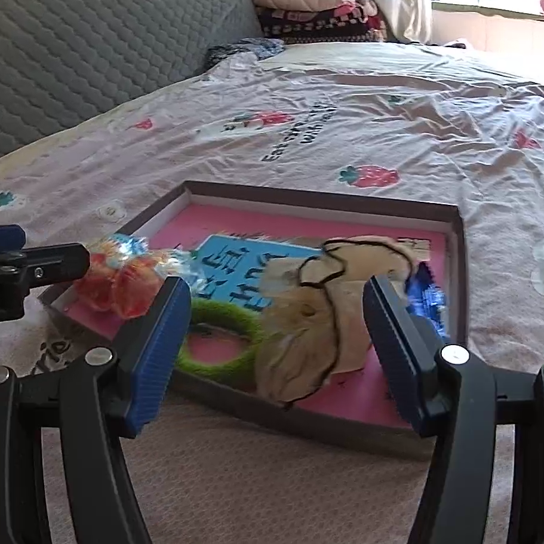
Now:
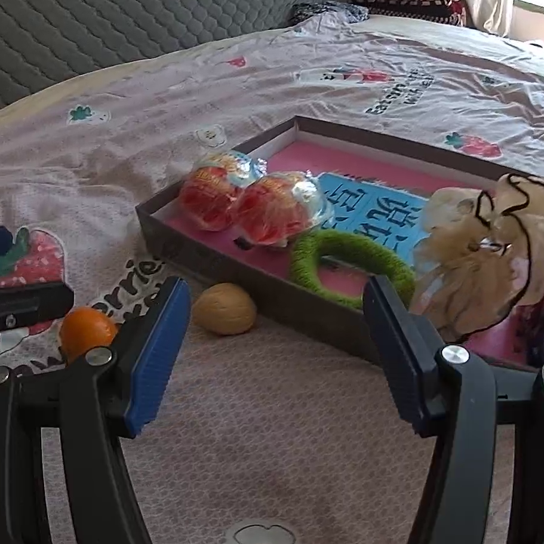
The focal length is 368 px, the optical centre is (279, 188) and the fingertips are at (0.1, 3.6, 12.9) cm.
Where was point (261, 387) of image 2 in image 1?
[144, 446]
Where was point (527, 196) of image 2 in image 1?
[344, 263]
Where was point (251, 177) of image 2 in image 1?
[129, 257]
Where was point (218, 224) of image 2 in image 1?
[105, 304]
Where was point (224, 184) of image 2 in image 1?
[104, 269]
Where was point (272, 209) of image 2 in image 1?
[137, 287]
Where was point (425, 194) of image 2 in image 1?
[307, 243]
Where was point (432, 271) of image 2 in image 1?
[269, 339]
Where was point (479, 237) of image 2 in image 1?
[312, 302]
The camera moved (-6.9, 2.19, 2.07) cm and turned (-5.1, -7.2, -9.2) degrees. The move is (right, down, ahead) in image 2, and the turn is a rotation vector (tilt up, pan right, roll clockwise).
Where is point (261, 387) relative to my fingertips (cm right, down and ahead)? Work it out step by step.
In image 1: (144, 446)
Lens distortion: too large to triangulate
Depth ≈ 16.4 cm
Right of the camera ≈ -0.9 cm
Down from the camera ≈ 9.9 cm
From the fingertips = (right, down, depth) - fingertips = (-0.9, 9.9, 16.4) - (0.1, 3.6, 12.9) = (-1.0, 6.3, 3.5) cm
Between the fingers? no
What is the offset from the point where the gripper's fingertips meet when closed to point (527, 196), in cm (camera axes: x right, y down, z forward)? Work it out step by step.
In image 1: (344, 263)
Lens distortion: too large to triangulate
Depth ≈ 14.3 cm
Right of the camera ≈ 11.6 cm
Down from the camera ≈ 0.4 cm
From the fingertips = (right, down, depth) - fingertips = (11.6, 0.4, 14.3) - (0.1, 3.6, 12.9) = (11.5, -3.2, 1.4) cm
Between the fingers? no
